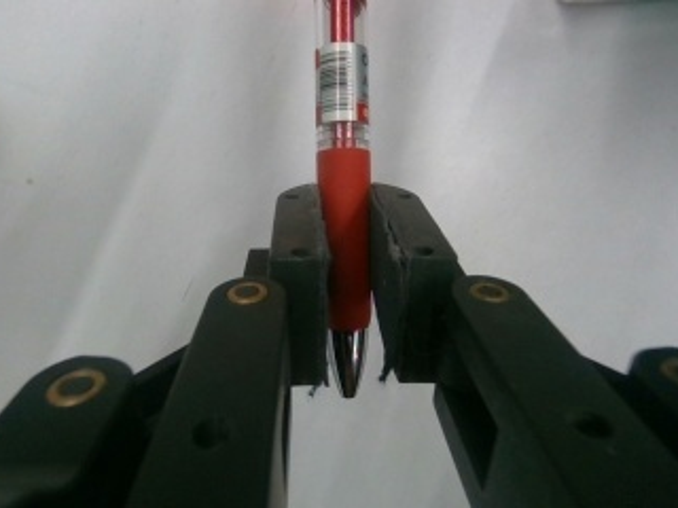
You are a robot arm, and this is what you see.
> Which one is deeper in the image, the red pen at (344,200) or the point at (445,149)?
The farther one is the point at (445,149).
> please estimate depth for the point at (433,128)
Around 152mm.
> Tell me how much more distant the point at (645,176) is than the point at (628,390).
Close to 92mm.
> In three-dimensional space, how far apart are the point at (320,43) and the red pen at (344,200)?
That's roughly 33mm.
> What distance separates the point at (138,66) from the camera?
About 146mm from the camera.
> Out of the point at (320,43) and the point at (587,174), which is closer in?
The point at (320,43) sits closer.
